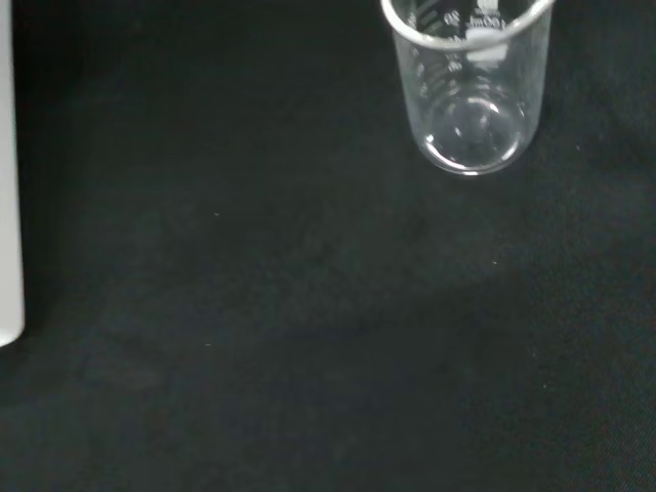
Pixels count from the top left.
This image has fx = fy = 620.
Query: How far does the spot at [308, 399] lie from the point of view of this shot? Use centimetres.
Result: around 22.3 centimetres
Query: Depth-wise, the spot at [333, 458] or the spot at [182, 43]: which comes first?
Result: the spot at [333, 458]
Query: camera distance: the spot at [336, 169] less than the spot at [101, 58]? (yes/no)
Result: yes
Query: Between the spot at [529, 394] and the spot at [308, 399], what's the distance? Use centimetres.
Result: around 7.5 centimetres
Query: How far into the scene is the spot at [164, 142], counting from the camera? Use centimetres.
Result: around 28.9 centimetres
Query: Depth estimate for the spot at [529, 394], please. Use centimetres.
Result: around 20.6 centimetres
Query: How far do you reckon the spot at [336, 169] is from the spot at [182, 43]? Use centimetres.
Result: around 11.6 centimetres
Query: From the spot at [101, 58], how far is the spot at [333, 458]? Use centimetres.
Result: around 23.3 centimetres
